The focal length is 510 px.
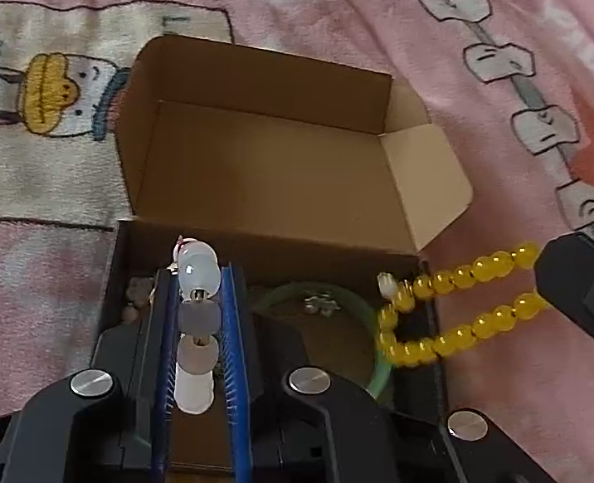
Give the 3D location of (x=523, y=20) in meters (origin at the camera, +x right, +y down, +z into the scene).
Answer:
(0.226, -0.196, 0.420)

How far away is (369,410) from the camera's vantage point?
8.0 centimetres

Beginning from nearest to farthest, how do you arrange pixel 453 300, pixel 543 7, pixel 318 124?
pixel 453 300 → pixel 318 124 → pixel 543 7

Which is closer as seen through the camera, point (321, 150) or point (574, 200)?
point (321, 150)

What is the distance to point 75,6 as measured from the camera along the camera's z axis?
11.91 inches

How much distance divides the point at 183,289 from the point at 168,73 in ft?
0.64

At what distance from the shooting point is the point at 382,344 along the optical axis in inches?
9.85

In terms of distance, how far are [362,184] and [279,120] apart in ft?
0.21

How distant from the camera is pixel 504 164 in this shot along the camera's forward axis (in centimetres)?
33.1

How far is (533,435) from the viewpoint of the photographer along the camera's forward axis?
25.0 cm

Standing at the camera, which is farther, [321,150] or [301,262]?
[321,150]

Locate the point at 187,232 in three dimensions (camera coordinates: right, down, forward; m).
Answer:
(-0.048, -0.004, 0.223)

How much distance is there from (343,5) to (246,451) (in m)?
0.36

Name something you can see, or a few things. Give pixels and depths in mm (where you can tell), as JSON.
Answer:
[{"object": "open cardboard box", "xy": [281, 134], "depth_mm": 292}, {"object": "yellow bead bracelet", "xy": [455, 300]}, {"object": "white bead bracelet", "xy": [198, 324]}, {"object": "green bangle", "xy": [352, 324]}]

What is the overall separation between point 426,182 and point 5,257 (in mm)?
221

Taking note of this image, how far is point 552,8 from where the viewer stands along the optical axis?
451mm

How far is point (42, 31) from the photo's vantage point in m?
0.28

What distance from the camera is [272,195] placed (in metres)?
0.26
